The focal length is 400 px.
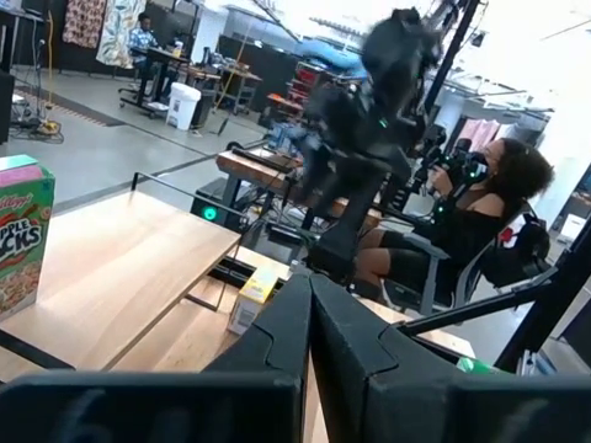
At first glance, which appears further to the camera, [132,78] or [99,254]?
[132,78]

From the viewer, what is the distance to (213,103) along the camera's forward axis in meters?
5.179

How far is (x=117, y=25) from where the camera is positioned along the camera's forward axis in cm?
458.0

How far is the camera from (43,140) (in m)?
3.309

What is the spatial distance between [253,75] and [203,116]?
0.827m

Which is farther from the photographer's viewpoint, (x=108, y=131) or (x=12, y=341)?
(x=108, y=131)

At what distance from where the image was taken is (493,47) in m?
4.542

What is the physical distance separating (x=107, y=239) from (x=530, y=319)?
0.694 m

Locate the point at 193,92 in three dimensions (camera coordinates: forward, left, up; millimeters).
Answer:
(4908, 1269, 1600)

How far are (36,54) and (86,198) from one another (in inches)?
76.51

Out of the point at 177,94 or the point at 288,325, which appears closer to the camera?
the point at 288,325

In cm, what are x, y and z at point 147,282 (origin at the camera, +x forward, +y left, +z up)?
(42.8, 16.3, -6.7)

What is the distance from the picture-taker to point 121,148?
382.4cm

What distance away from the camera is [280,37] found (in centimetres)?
481.2

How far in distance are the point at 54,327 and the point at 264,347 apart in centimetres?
33.1

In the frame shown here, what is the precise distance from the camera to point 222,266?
800 mm

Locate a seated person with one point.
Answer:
[458, 228]

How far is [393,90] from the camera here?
18.22 inches
